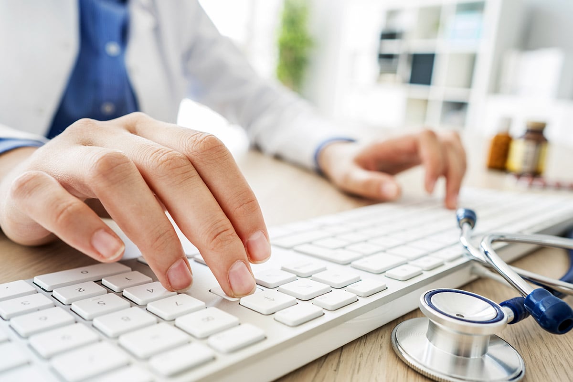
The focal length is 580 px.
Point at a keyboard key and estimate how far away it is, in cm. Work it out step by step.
Pixel: (78, 275)
Endpoints: (35, 283), (129, 267)
Apparent size = √((129 - 35)² + (283 - 267)²) = 95 px
True size ≈ 3.2 cm
Depth = focal length · true size / apparent size = 580 · 3.2 / 95 = 19.5 cm
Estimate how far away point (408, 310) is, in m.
0.200
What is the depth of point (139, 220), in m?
0.192
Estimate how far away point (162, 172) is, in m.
0.201
